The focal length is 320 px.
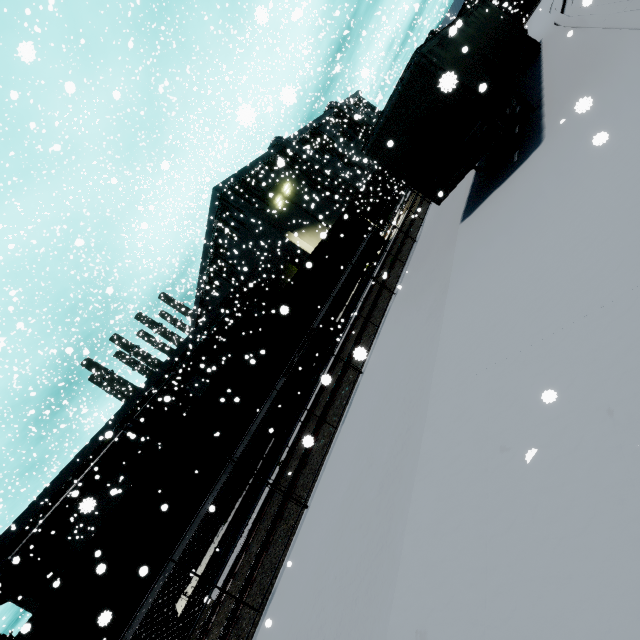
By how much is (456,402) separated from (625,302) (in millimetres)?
2224

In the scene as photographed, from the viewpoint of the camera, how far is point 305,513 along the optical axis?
7.58m

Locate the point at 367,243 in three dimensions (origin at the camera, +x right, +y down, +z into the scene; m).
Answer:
(3.32, -5.35, 22.39)

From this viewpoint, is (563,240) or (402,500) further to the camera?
(402,500)

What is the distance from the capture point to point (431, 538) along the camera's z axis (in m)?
3.49

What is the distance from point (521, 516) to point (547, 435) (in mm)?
763

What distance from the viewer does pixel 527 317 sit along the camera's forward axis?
427cm

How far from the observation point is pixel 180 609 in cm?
1366

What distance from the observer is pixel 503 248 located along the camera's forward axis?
6152 millimetres

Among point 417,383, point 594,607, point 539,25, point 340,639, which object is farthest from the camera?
point 539,25

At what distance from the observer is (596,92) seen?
662cm

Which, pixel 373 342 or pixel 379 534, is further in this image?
pixel 373 342

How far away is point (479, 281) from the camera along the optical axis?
20.4 ft

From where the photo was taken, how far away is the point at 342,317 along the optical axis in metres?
21.2

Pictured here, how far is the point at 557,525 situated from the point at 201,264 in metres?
39.6

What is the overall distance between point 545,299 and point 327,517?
18.2 ft

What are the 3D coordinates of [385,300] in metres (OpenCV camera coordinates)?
(2.70, -0.80, 13.18)

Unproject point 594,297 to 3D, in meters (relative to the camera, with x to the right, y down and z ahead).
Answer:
(2.97, -0.24, 3.46)

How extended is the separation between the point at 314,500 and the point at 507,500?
18.4ft

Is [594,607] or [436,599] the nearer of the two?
[594,607]

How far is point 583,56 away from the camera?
28.9 feet

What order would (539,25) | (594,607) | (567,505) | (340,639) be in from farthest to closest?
(539,25)
(340,639)
(567,505)
(594,607)

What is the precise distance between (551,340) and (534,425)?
1.08 meters
